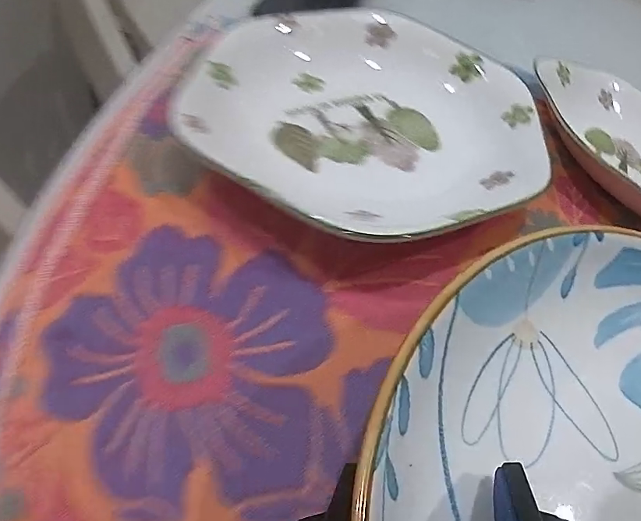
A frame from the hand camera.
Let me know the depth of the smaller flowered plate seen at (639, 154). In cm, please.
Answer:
Approx. 30.5 cm
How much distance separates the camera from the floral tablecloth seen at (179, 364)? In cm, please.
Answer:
Approx. 17.0 cm
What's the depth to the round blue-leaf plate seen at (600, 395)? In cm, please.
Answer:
Approx. 13.4 cm
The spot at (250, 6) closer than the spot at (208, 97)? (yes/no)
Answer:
No
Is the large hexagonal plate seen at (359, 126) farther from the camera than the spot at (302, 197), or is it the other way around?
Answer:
The large hexagonal plate seen at (359, 126)
